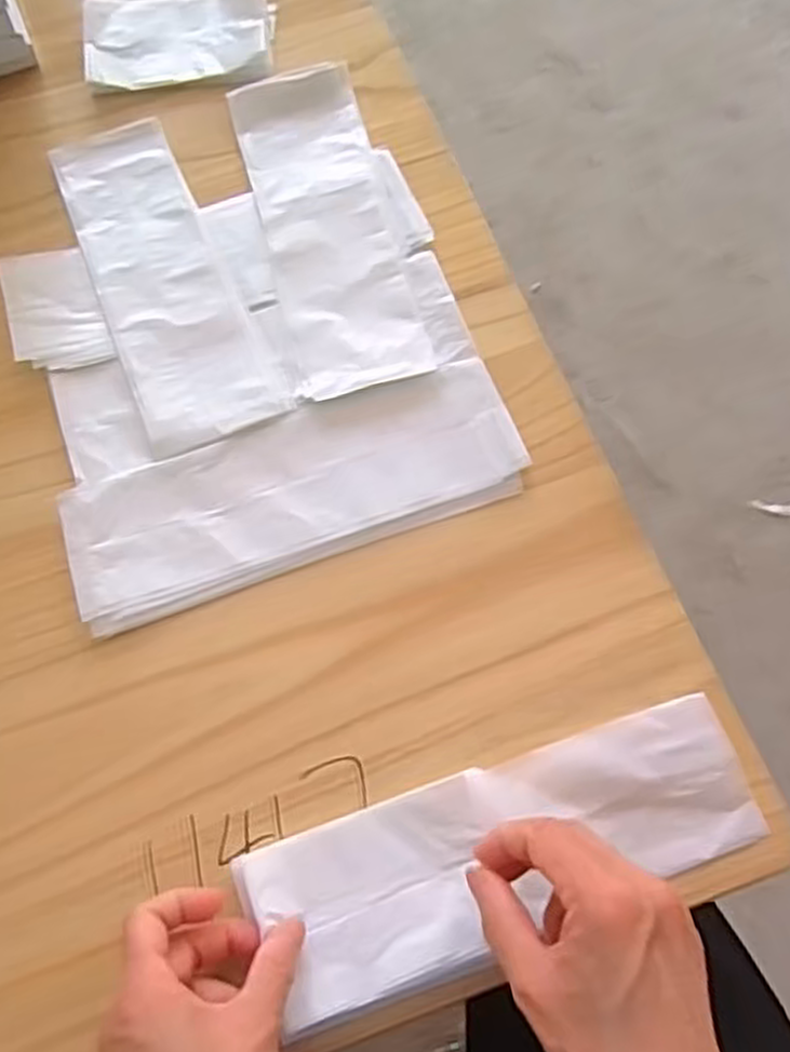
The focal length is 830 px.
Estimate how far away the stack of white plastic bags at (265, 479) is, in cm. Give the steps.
Opposite edges: (69, 571), (509, 413)
Real size ≈ 26.8 cm
Apparent size = √((509 − 69)² + (571 − 413)²) = 468 px
Distance = focal length × real size ÷ apparent size = 830 × 26.8 ÷ 468 = 47.5 cm
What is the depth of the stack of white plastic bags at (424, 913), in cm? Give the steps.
Opposite edges: (261, 930), (734, 748)
Real size ≈ 24.6 cm
Apparent size = √((734 − 261)² + (930 − 748)²) = 507 px
Distance = focal length × real size ÷ apparent size = 830 × 24.6 ÷ 507 = 40.3 cm
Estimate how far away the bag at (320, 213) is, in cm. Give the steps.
Opposite edges: (286, 76), (371, 388)
Real size ≈ 20.9 cm
Apparent size = √((371 − 286)² + (388 − 76)²) = 323 px
Distance = focal length × real size ÷ apparent size = 830 × 20.9 ÷ 323 = 53.7 cm
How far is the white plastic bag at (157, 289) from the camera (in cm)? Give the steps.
Opposite edges: (112, 130), (225, 437)
Real size ≈ 20.9 cm
Apparent size = √((225 − 112)² + (437 − 130)²) = 327 px
Distance = focal length × real size ÷ apparent size = 830 × 20.9 ÷ 327 = 53.0 cm
